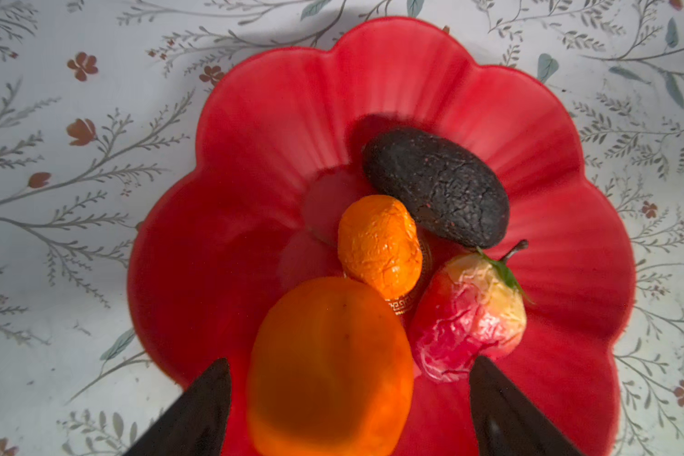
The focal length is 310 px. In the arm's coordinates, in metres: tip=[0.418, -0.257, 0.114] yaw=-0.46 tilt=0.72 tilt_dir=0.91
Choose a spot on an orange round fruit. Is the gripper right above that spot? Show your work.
Orange round fruit: pixel (332, 361)
Spot straight below the gripper: (336, 357)
Gap right in the picture ~ -0.001 m
Gap up in the picture ~ -0.002 m
Picture right, in the arm's axes = (cos(yaw), sin(yaw)) = (cos(-0.46), sin(-0.46)) = (0.896, -0.444)
Picture up, in the arm's axes = (-sin(yaw), cos(yaw)) = (0.444, 0.896)
Move = gap right * picture right + gap up * picture up = -0.001 * (0.896, -0.444) + (-0.002) * (0.444, 0.896) = (-0.002, -0.001) m
Goal = tip + move = (0.418, -0.257) + (-0.002, -0.001) = (0.416, -0.258) m
Length of the move = sqrt((-0.002)**2 + (-0.001)**2) = 0.002 m
Lined up (within 0.02 m)? 0.002 < 0.02, so yes
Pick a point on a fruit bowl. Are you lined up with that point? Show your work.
Fruit bowl: pixel (237, 235)
Spot straight below the gripper: (336, 357)
Gap right in the picture ~ -0.047 m
Gap up in the picture ~ 0.048 m
Picture right, in the arm's axes = (cos(yaw), sin(yaw)) = (cos(-0.46), sin(-0.46)) = (0.896, -0.444)
Picture up, in the arm's axes = (-sin(yaw), cos(yaw)) = (0.444, 0.896)
Move = gap right * picture right + gap up * picture up = -0.047 * (0.896, -0.444) + 0.048 * (0.444, 0.896) = (-0.021, 0.064) m
Goal = tip + move = (0.418, -0.257) + (-0.021, 0.064) = (0.397, -0.193) m
Length of the move = sqrt((-0.021)**2 + 0.064**2) = 0.067 m
Lined up (within 0.02 m)? 0.067 >= 0.02, so no
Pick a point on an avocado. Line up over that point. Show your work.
Avocado: pixel (420, 168)
Spot straight below the gripper: (336, 357)
Gap right in the picture ~ 0.049 m
Gap up in the picture ~ 0.080 m
Picture right, in the arm's axes = (cos(yaw), sin(yaw)) = (cos(-0.46), sin(-0.46)) = (0.896, -0.444)
Picture up, in the arm's axes = (-sin(yaw), cos(yaw)) = (0.444, 0.896)
Move = gap right * picture right + gap up * picture up = 0.049 * (0.896, -0.444) + 0.080 * (0.444, 0.896) = (0.079, 0.050) m
Goal = tip + move = (0.418, -0.257) + (0.079, 0.050) = (0.497, -0.207) m
Length of the move = sqrt(0.079**2 + 0.050**2) = 0.093 m
Already lined up (within 0.02 m)? 0.093 >= 0.02, so no
